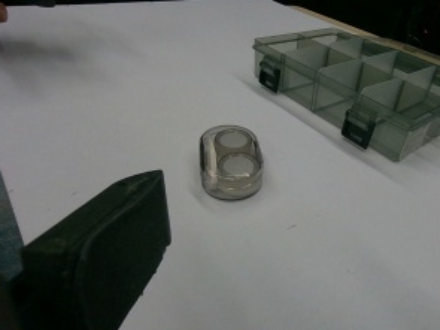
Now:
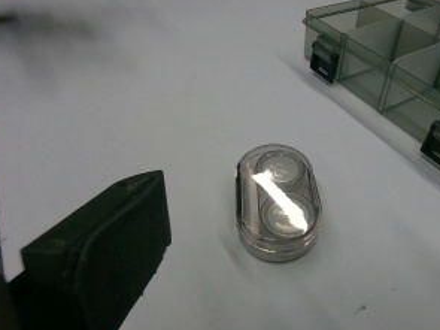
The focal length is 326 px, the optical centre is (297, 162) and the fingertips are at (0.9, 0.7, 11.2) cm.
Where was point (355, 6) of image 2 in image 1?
[295, 38]
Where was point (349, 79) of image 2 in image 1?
[291, 91]
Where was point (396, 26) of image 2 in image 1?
[324, 51]
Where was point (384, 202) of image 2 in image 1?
[312, 166]
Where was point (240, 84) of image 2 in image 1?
[202, 92]
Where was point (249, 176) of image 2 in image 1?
[210, 143]
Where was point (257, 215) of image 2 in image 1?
[216, 165]
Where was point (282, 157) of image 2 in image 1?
[235, 133]
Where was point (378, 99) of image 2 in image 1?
[310, 101]
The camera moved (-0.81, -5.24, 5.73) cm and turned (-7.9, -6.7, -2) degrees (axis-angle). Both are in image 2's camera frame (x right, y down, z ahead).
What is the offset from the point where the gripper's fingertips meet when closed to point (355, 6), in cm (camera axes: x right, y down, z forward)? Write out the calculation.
In image 1: (295, 38)
Lens distortion: small
Without the rotation = (295, 38) rotated by (7.9, 6.7, 2) degrees = (340, -17)
Parallax in y = -17 − 6 = -23 px
Pixels from centre = -17 − 162 = -179 px
Depth = (focal length × move down − pixels from centre × move ahead) ÷ parallax = (326 × (-5.24) − (-179) × 5.73) ÷ (-23) = (-1708.24 − (-1025.67)) ÷ (-23) = -682.57 ÷ (-23) = 29.7 cm
Right of the camera = (x − centre x) × depth ÷ focal length = (355 − 297) × 29.7 ÷ 326 = 5.3 cm
Down from the camera = (y − centre y) × depth ÷ focal length = (6 − 162) × 29.7 ÷ 326 = -14.2 cm
From the fingertips = (right, down, depth) − fingertips = (5.3, -14.2, 29.7) − (0.9, 0.7, 11.2) = (4.4, -14.9, 18.5) cm
Would the fingertips close on that exact spot? no
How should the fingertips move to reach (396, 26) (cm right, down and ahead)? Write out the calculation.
In image 1: (324, 51)
Lens distortion: small
Without the rotation = (324, 51) rotated by (7.9, 6.7, 2) degrees = (371, -3)
Parallax in y = -3 − 26 = -29 px
Pixels from centre = -3 − 162 = -165 px
Depth = (focal length × move down − pixels from centre × move ahead) ÷ parallax = (326 × (-5.24) − (-165) × 5.73) ÷ (-29) = (-1708.24 − (-945.45)) ÷ (-29) = -762.79 ÷ (-29) = 26.3 cm
Right of the camera = (x − centre x) × depth ÷ focal length = (396 − 297) × 26.3 ÷ 326 = 8.0 cm
Down from the camera = (y − centre y) × depth ÷ focal length = (26 − 162) × 26.3 ÷ 326 = -11.0 cm
From the fingertips = (right, down, depth) − fingertips = (8.0, -11.0, 26.3) − (0.9, 0.7, 11.2) = (7.1, -11.7, 15.1) cm
Would the fingertips close on that exact spot? no
